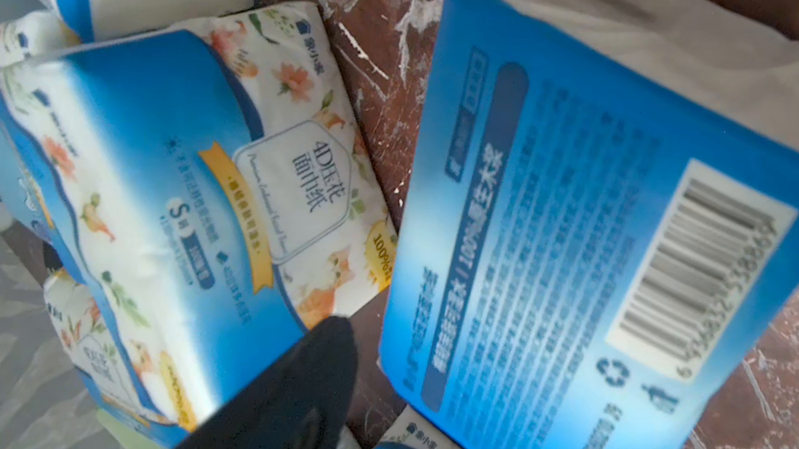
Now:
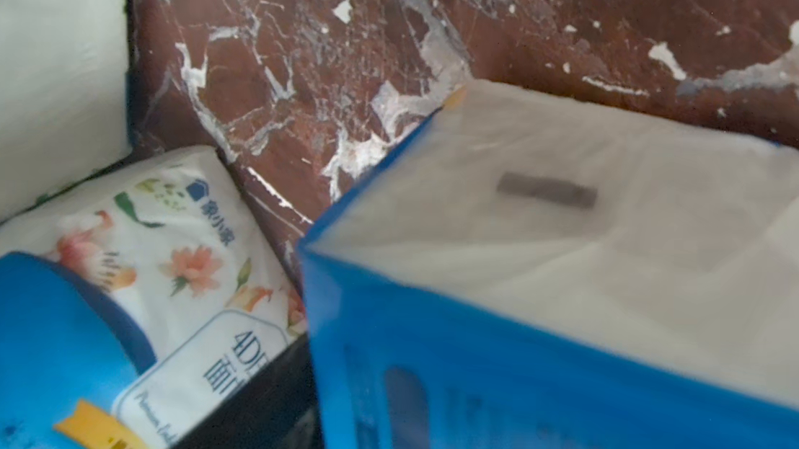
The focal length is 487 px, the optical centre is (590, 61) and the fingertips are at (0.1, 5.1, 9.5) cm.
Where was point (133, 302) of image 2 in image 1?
[253, 89]
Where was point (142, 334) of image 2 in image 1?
[257, 113]
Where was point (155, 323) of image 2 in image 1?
[266, 109]
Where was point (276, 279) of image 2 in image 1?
[348, 116]
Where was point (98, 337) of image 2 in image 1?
[229, 104]
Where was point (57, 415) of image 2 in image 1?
[200, 145]
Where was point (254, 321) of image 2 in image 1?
[330, 137]
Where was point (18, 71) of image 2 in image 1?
out of view
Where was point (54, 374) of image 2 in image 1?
[201, 118]
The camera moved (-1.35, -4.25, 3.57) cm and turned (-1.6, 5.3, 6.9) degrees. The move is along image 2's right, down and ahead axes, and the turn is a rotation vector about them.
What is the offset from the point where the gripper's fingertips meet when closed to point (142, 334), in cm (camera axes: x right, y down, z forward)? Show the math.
In image 1: (257, 113)
Lens distortion: small
Without the rotation = (257, 113) rotated by (1.6, -5.3, -6.9) degrees = (197, 148)
Disparity in y = 148 - 334 = -186 px
Pixels from centre = 148 - 61 = 87 px
Depth = (focal length * move down - pixels from centre * move ahead) / disparity = (487 * (-4.25) - 87 * 3.57) / (-186) = (-2069.75 - 310.59) / (-186) = -2380.34 / (-186) = 12.8 cm
Right of the camera ~ -11.8 cm
Down from the camera ~ 6.7 cm
Offset = (right, down, depth) - fingertips = (-11.8, 6.7, 12.8) - (0.1, 5.1, 9.5) = (-11.9, 1.6, 3.3) cm
Between the fingers? no
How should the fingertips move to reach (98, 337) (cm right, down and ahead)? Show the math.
In image 1: (229, 104)
Lens distortion: small
Without the rotation = (229, 104) rotated by (1.6, -5.3, -6.9) degrees = (163, 142)
Disparity in y = 142 - 337 = -195 px
Pixels from centre = 142 - 61 = 81 px
Depth = (focal length * move down - pixels from centre * move ahead) / disparity = (487 * (-4.25) - 81 * 3.57) / (-195) = (-2069.75 - 289.17) / (-195) = -2358.92 / (-195) = 12.1 cm
Right of the camera ~ -12.3 cm
Down from the camera ~ 6.4 cm
Offset = (right, down, depth) - fingertips = (-12.3, 6.4, 12.1) - (0.1, 5.1, 9.5) = (-12.4, 1.3, 2.6) cm
Between the fingers? no
